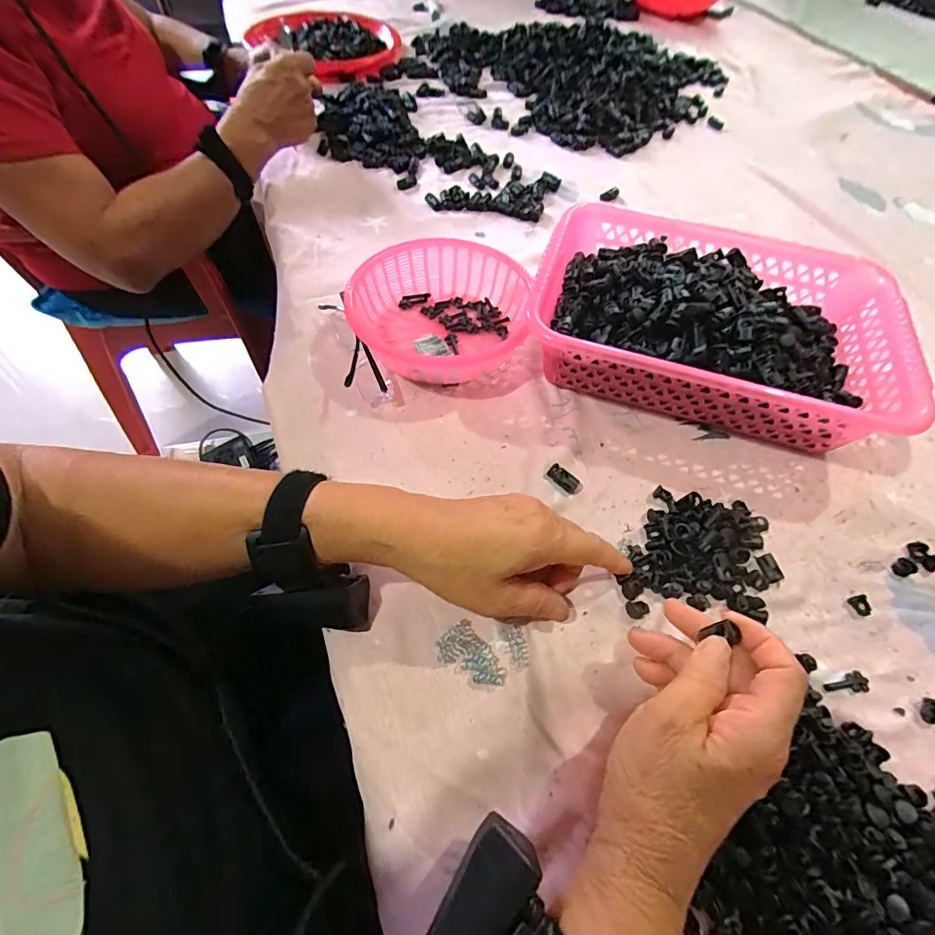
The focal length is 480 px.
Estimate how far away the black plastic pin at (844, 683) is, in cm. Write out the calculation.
Endpoints: (822, 684), (869, 682)
Real size ≈ 2.9 cm
Apparent size = √((869 − 822)² + (684 − 682)²) = 47 px
Distance from the camera = focal length × real size ÷ apparent size = 480 × 2.9 ÷ 47 = 29.6 cm
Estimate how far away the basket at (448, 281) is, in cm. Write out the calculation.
Endpoints: (343, 311), (528, 311)
Real size ≈ 17.4 cm
Apparent size = 528 − 343 = 185 px
Distance from the camera = focal length × real size ÷ apparent size = 480 × 17.4 ÷ 185 = 45.1 cm
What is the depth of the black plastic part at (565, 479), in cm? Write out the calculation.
Endpoints: (548, 468), (578, 492)
Real size ≈ 3.0 cm
Apparent size = √((578 − 548)² + (492 − 468)²) = 38 px
Distance from the camera = focal length × real size ÷ apparent size = 480 × 3.0 ÷ 38 = 37.9 cm
